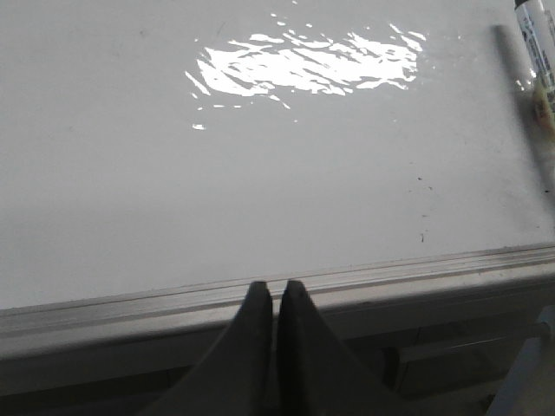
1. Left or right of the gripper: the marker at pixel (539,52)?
right
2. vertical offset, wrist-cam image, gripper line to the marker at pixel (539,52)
up by 6.0 centimeters
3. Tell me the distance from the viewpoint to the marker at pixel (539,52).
23.9 centimeters
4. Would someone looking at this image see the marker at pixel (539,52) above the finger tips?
yes
